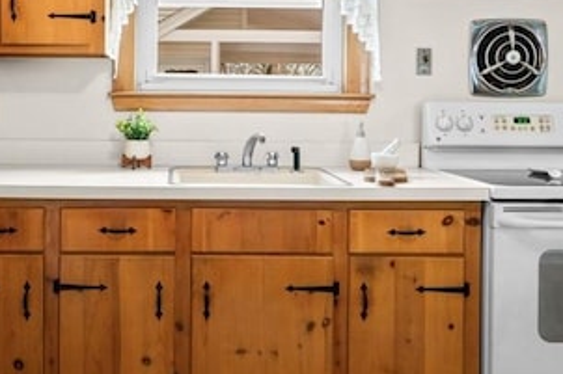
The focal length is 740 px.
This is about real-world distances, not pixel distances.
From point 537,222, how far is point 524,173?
19.8 inches

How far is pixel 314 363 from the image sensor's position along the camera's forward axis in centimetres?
254

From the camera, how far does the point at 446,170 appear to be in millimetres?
3033

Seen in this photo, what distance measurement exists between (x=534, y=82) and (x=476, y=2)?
402 millimetres

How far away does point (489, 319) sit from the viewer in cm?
258

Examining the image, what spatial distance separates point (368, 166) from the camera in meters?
2.99

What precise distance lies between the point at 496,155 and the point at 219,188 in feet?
4.22

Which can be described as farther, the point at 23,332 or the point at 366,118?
the point at 366,118

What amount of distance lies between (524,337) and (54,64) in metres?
1.98

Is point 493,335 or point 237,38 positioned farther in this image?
point 237,38

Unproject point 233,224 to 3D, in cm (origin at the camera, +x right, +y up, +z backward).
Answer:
(-16, -12, -244)

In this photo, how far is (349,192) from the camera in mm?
2440

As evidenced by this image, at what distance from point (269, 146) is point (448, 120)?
72cm

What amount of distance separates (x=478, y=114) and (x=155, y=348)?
1.59m

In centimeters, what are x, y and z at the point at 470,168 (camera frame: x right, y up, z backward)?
(74, 8, -310)

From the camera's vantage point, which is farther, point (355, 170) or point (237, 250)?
point (355, 170)

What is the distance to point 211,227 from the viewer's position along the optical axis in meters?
2.43

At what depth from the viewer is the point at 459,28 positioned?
312 cm

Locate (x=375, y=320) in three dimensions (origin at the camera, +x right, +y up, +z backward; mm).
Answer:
(297, -431, -2549)

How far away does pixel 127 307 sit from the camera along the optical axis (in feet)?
7.98

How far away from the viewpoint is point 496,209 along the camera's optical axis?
251 cm
